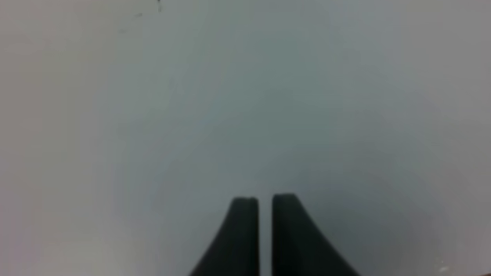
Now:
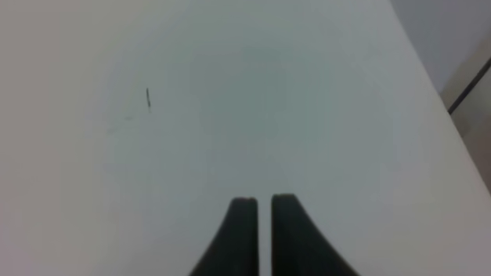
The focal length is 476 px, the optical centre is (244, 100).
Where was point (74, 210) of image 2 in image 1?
[95, 124]
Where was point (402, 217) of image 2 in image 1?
[455, 113]
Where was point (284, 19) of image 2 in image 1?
out of view
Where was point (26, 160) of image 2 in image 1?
[34, 70]
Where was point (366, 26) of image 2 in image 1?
out of view
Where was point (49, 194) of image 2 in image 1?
[65, 108]
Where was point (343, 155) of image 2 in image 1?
[389, 45]
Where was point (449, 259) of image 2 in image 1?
out of view
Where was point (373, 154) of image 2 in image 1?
[425, 41]
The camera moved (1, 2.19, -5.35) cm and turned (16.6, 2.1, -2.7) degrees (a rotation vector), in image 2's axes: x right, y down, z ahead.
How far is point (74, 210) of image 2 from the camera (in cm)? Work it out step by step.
In image 1: (95, 124)
Lens distortion: small
With the camera's turn undone = (95, 124) rotated by (-16.6, -2.1, 2.7) degrees = (62, 261)
Parallax in y = 261 - 210 = 51 px
Pixels from centre = 261 - 100 = 161 px
Depth = (focal length * move down - pixels from centre * move ahead) / parallax = (476 * 2.19 - 161 * (-5.35)) / 51 = (1042.44 - (-861.35)) / 51 = 1903.79 / 51 = 37.3 cm
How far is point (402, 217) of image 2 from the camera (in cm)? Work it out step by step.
In image 1: (455, 113)
Lens distortion: small
With the camera's turn undone = (455, 113) rotated by (-16.6, -2.1, 2.7) degrees = (441, 265)
Parallax in y = 265 - 217 = 48 px
Pixels from centre = 265 - 100 = 165 px
Depth = (focal length * move down - pixels from centre * move ahead) / parallax = (476 * 2.19 - 165 * (-5.35)) / 48 = (1042.44 - (-882.75)) / 48 = 1925.19 / 48 = 40.1 cm
